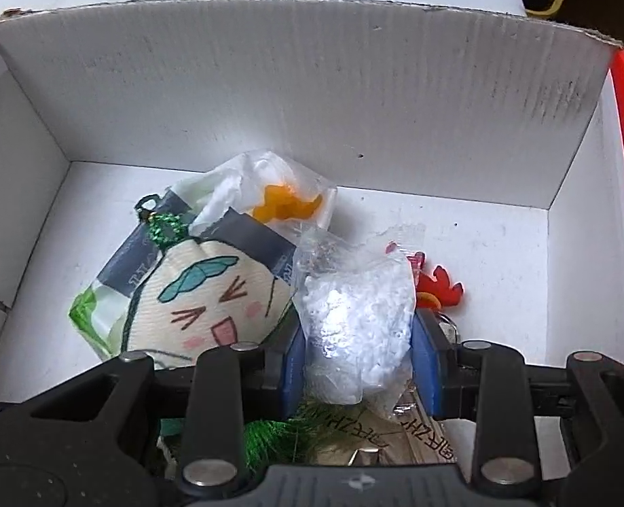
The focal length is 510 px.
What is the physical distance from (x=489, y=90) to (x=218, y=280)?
0.118 metres

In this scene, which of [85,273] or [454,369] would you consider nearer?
[454,369]

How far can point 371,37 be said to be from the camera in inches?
6.55

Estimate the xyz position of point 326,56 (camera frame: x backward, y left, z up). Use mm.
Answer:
(-179, -5, 73)

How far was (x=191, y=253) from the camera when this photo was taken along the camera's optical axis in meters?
0.162

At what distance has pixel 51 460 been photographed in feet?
0.186

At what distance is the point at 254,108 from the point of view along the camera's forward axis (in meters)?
0.213

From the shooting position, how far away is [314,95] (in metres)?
0.199

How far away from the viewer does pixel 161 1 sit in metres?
0.171

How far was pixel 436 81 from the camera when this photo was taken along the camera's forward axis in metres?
0.177

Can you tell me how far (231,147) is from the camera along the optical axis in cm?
24.1

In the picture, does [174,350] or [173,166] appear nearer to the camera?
[174,350]

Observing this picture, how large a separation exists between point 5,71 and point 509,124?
0.239 m

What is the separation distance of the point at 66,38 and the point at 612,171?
0.729ft

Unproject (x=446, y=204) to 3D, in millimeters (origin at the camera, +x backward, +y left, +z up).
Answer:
(-238, -64, 23)

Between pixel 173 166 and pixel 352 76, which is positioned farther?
pixel 173 166

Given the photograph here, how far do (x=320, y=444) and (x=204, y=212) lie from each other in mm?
89
